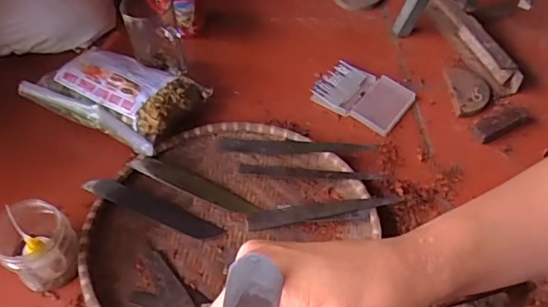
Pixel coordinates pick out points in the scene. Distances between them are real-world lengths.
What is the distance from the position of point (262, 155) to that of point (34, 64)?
42.7 centimetres

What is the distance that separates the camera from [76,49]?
2.791 ft

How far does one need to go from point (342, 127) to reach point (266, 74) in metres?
0.165

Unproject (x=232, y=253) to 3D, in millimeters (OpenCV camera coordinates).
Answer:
(-49, 118, 597)

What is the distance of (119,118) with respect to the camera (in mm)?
677

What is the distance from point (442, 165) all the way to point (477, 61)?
0.227 m

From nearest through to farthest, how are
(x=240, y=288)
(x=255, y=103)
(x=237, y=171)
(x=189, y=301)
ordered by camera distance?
1. (x=240, y=288)
2. (x=189, y=301)
3. (x=237, y=171)
4. (x=255, y=103)

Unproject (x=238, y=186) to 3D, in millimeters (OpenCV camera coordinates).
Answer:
(-46, 42, 660)

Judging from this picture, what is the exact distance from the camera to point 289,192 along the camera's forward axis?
65.5cm

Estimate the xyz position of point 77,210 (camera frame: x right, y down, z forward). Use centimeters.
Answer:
(-24.7, 7.1, 64.0)

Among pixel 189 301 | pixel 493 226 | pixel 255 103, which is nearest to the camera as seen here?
pixel 493 226

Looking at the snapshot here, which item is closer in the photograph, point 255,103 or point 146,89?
point 146,89

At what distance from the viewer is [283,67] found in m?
0.832

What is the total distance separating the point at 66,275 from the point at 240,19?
51.4 cm

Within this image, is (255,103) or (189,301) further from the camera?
(255,103)

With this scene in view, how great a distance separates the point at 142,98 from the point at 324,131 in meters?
0.257

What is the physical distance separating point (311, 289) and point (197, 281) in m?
0.385

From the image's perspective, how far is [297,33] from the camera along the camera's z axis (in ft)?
2.853

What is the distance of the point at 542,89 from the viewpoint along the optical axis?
0.770m

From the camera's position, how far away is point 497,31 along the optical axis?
85.6cm

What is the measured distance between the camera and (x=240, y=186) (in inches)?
25.98

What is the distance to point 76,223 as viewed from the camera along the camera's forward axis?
630 mm

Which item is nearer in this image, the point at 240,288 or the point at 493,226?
the point at 240,288
